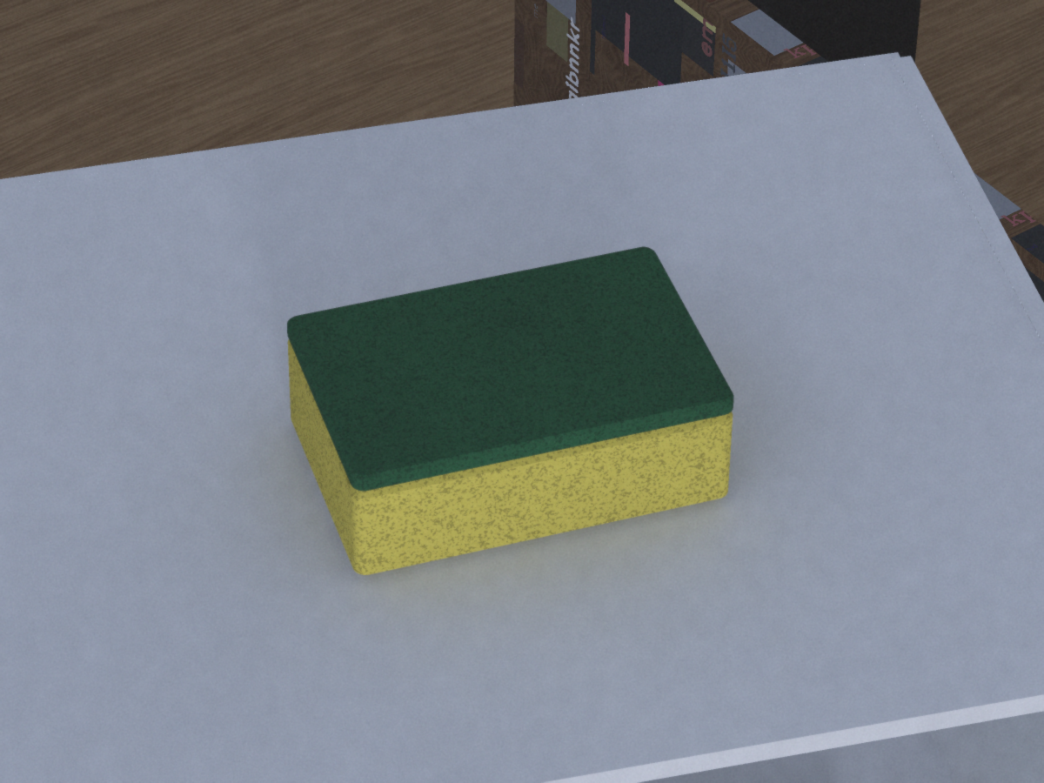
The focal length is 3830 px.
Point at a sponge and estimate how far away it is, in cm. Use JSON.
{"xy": [508, 409], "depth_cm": 108.6}
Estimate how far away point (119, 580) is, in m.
1.09
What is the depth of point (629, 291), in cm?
112.6
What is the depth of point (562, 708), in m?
1.05
